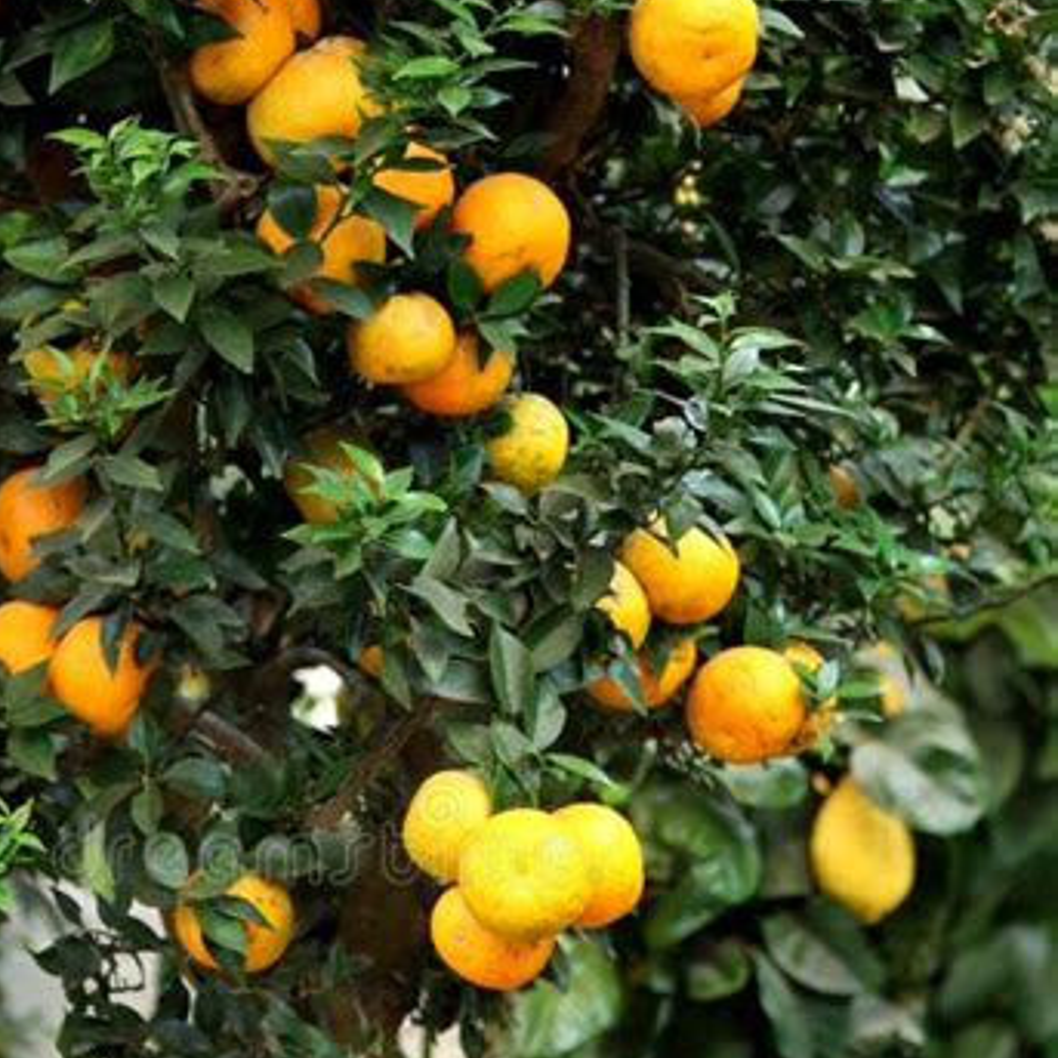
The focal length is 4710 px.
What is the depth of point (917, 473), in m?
2.059
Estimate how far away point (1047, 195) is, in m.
2.027
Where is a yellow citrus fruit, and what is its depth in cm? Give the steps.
Position in the image: (862, 852)
Opposite edges: (834, 788), (886, 917)
Span in the image = √((886 - 834)² + (917 - 788)²) = 139 px
True span ≈ 8.6 cm
Depth = focal length × true span / span in the image = 4710 × 8.6 / 139 = 291.4 cm
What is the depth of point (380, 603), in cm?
178.3
